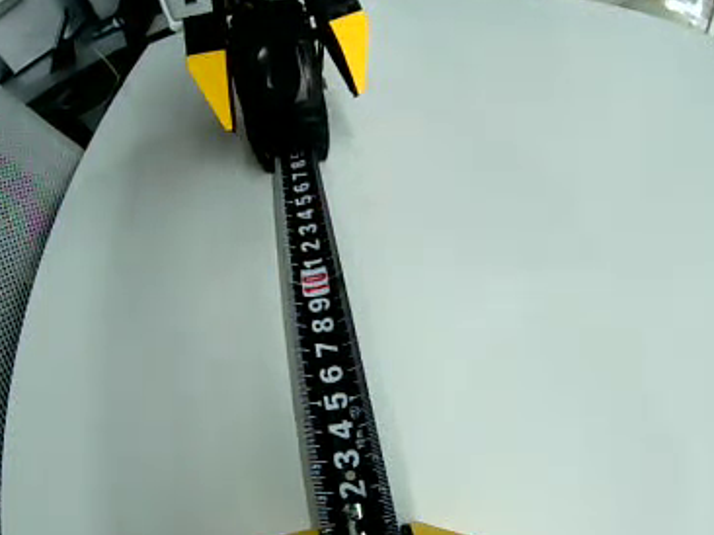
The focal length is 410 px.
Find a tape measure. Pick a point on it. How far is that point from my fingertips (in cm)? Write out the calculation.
Where the fingertips would meet: pixel (379, 512), depth ≈ 12.5 cm
Tape measure: pixel (342, 448), depth ≈ 12.4 cm
Ahead = object depth - fingertip depth = 12.4 - 12.5 = -0.1 cm
Right of the fingertips ≈ -1.2 cm
Down from the fingertips ≈ -2.4 cm
Distance = √(ahead² + right² + down²) = √((-0.1)² + (-1.2)² + (-2.4)²) = 2.7 cm
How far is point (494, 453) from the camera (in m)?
0.133
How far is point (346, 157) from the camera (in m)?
0.208
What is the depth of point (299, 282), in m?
0.163
